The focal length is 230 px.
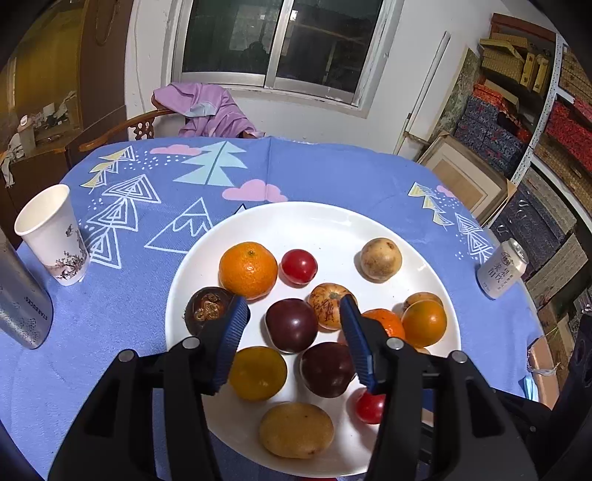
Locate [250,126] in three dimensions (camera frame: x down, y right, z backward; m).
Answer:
(-0.405, -0.144, -0.703)

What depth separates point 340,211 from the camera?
25.3 centimetres

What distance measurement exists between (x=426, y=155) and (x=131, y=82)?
1.817 metres

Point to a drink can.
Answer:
(501, 268)

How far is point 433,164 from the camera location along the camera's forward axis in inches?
46.43

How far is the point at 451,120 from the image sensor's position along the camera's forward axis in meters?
1.101

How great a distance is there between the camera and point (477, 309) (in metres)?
0.237

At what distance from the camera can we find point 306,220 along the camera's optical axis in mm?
246

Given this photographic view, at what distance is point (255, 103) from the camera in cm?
102.8

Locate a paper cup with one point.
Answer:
(52, 237)

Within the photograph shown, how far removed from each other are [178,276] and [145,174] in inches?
9.05

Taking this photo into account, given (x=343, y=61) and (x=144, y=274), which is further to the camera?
(x=343, y=61)

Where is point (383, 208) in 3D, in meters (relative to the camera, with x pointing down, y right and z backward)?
(-0.056, 0.146, -0.343)

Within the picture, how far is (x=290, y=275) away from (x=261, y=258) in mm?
34

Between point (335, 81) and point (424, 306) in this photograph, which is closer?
point (424, 306)

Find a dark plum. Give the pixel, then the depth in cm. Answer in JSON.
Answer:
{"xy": [291, 325], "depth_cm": 14.3}

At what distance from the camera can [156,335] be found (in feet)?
0.489

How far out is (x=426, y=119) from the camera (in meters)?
1.124

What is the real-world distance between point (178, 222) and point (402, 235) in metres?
0.299

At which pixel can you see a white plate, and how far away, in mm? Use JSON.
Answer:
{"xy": [322, 222], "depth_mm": 249}

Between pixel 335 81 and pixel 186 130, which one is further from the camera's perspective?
pixel 335 81

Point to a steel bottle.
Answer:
(19, 296)
